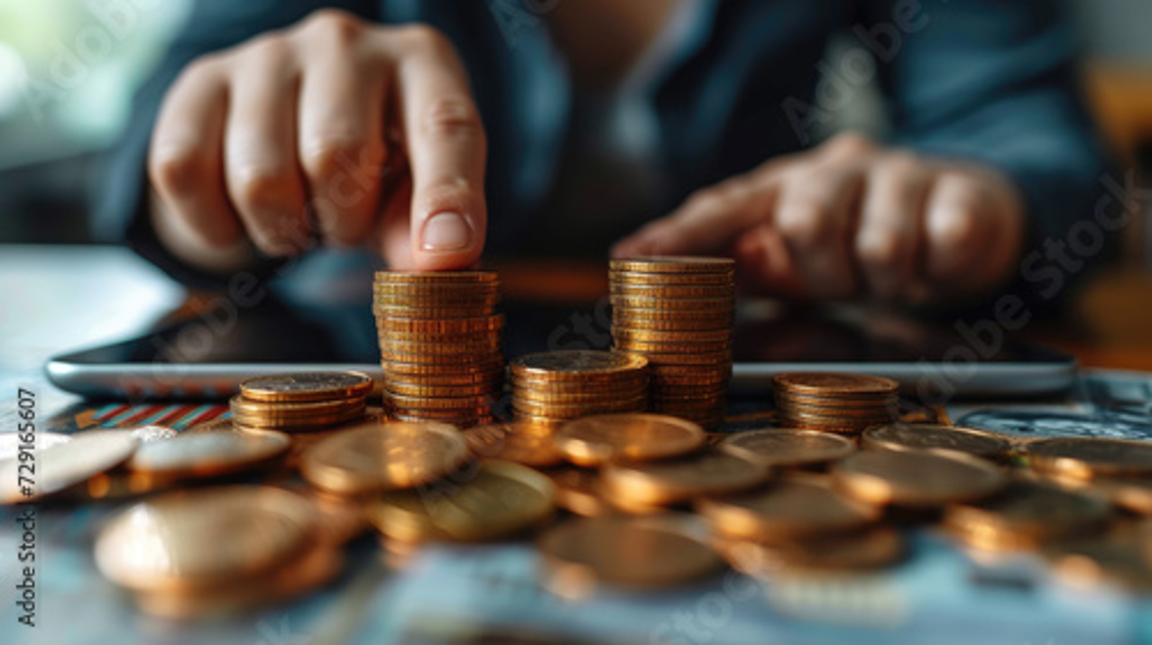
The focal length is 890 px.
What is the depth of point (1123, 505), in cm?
11.6
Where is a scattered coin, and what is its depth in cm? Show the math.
Location: (468, 505)
Opposite edges: (374, 521), (554, 491)
Size in the image = √((554 − 374)² + (521 − 491)²) = 182 px
Physical size ≈ 2.3 cm
Distance from the camera = focal length × physical size ÷ size in the image = 890 × 2.3 ÷ 182 = 11.2 cm
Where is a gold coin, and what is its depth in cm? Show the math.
Location: (203, 537)
Opposite edges: (95, 556), (314, 519)
Size in the image = √((314 − 95)² + (556 − 519)²) = 222 px
Physical size ≈ 2.5 cm
Distance from the camera = focal length × physical size ÷ size in the image = 890 × 2.5 ÷ 222 = 10.0 cm
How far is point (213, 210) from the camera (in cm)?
19.5
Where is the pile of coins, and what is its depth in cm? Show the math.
Location: (678, 330)
Opposite edges: (655, 259), (708, 427)
Size in the image = √((708 − 655)² + (427 − 259)²) = 176 px
Physical size ≈ 2.9 cm
Distance from the camera = focal length × physical size ÷ size in the image = 890 × 2.9 ÷ 176 = 14.7 cm
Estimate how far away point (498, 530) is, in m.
0.106
